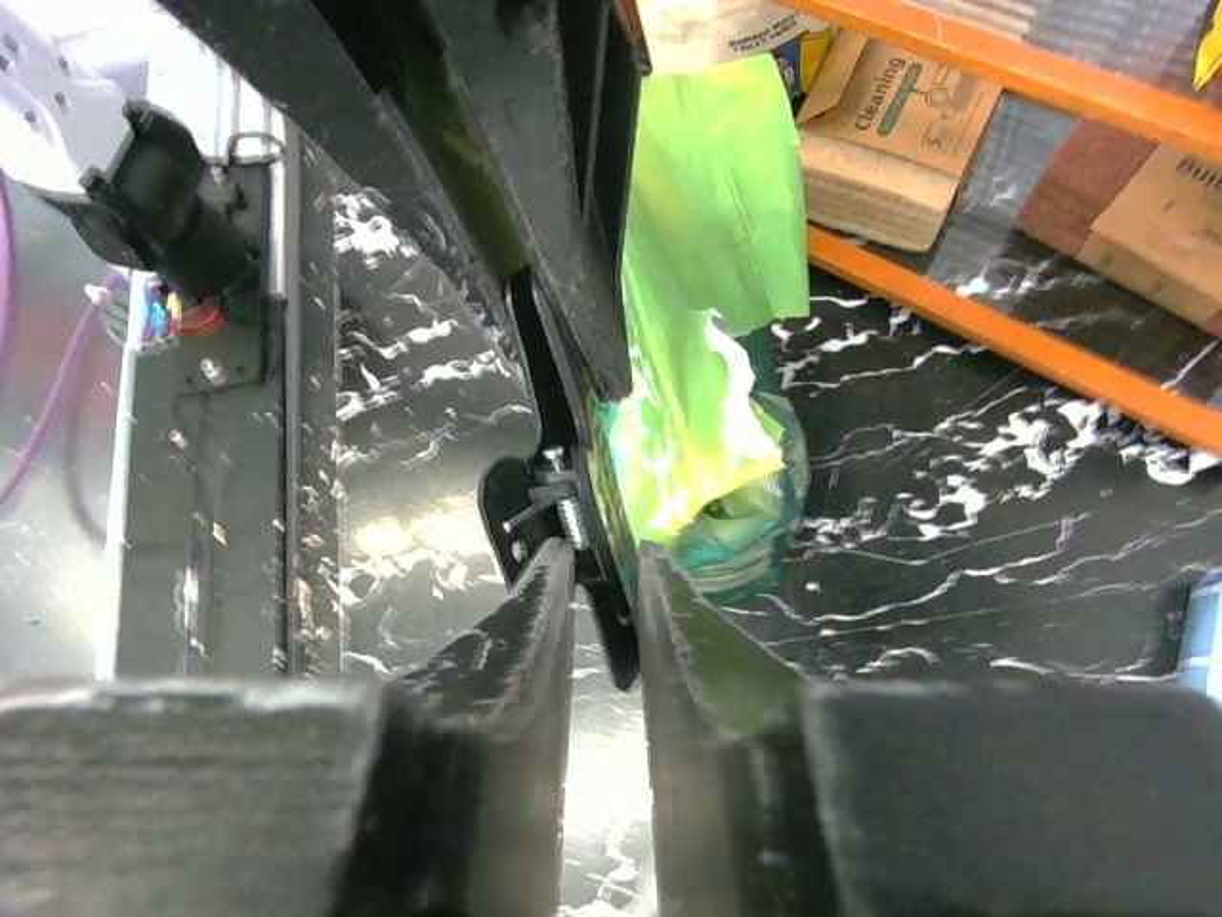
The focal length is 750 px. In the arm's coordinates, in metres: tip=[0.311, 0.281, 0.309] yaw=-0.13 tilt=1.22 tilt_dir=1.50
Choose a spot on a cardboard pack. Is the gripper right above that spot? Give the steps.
Cardboard pack: at (898, 115)
Where the gripper would land: (611, 566)
Gap right in the picture ~ 0.133 m
Gap up in the picture ~ 0.301 m
Picture right, in the arm's axes = (cos(yaw), sin(yaw)) = (cos(-0.13), sin(-0.13)) = (0.992, -0.130)
Picture up, in the arm's axes = (-sin(yaw), cos(yaw)) = (0.130, 0.992)
Move = gap right * picture right + gap up * picture up = 0.133 * (0.992, -0.130) + 0.301 * (0.130, 0.992) = (0.171, 0.281) m
Target = tip + move = (0.311, 0.281) + (0.171, 0.281) = (0.482, 0.562) m
Distance to move = sqrt(0.171**2 + 0.281**2) = 0.329 m
Lined up (within 0.02 m)? 0.329 >= 0.02, so no
